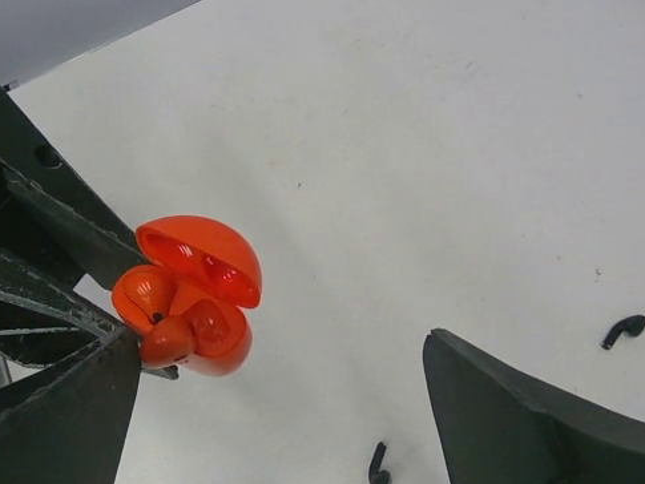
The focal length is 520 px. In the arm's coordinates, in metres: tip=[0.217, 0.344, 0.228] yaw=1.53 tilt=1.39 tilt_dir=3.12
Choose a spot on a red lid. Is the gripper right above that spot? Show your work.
Red lid: at (196, 247)
Going straight down, the gripper lands at: (329, 465)
Offset right in the image ≈ -0.025 m
Offset up in the image ≈ 0.028 m
Image right, in the arm's axes = (cos(yaw), sin(yaw)) = (cos(1.53), sin(1.53)) = (0.041, 0.999)
Image up, in the arm's axes = (-sin(yaw), cos(yaw)) = (-0.999, 0.041)
Move = offset right * image right + offset up * image up = -0.025 * (0.041, 0.999) + 0.028 * (-0.999, 0.041) = (-0.029, -0.024) m
Goal = tip + move = (0.217, 0.344) + (-0.029, -0.024) = (0.188, 0.320) m
Distance to move = sqrt((-0.029)^2 + (-0.024)^2) = 0.038 m
Lined up (within 0.02 m)? 0.038 >= 0.02, so no
